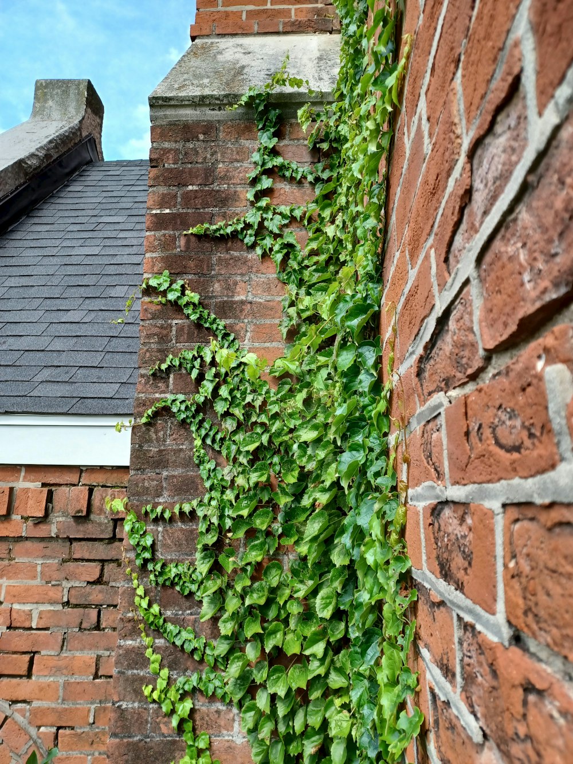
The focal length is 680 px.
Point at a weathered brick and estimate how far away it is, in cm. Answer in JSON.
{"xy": [492, 171], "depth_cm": 42.5}
